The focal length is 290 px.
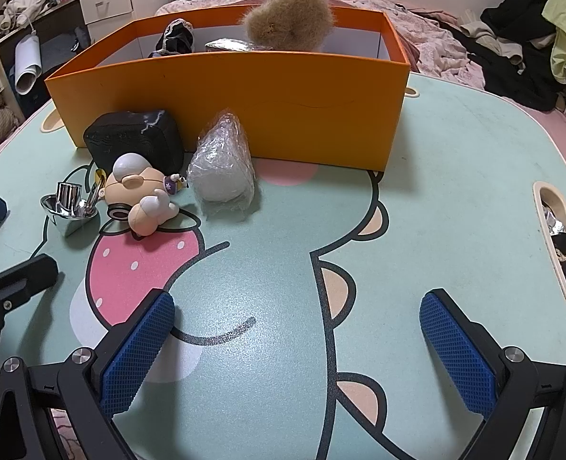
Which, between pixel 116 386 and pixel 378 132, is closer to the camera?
pixel 116 386

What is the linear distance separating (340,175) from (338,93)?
0.177ft

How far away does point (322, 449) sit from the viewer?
9.0 cm

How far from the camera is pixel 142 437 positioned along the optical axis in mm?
95

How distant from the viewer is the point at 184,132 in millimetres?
182

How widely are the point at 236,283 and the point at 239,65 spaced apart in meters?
0.111

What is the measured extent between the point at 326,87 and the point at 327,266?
0.091 meters

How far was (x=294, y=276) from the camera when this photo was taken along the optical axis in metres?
0.138

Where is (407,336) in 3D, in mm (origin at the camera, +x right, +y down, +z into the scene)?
(54, 48, 116)

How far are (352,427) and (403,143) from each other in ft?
0.603

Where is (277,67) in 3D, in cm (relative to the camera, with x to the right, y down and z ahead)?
(-0.4, -8.3, 13.3)

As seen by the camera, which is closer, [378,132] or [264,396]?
[264,396]

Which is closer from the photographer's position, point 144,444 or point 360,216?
point 144,444

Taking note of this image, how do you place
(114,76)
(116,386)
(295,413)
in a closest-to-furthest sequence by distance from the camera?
(116,386)
(295,413)
(114,76)

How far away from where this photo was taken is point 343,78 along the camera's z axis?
0.130 metres

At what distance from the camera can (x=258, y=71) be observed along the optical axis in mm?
137

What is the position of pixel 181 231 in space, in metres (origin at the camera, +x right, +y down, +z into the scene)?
(-0.056, 0.001, 0.155)

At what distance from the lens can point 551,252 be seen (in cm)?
12.8

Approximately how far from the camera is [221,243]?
0.494 feet

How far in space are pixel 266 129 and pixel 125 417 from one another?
17.3 cm

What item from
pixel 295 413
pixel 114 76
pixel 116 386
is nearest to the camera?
pixel 116 386

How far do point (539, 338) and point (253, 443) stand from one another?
0.147m

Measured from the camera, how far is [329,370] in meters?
0.111
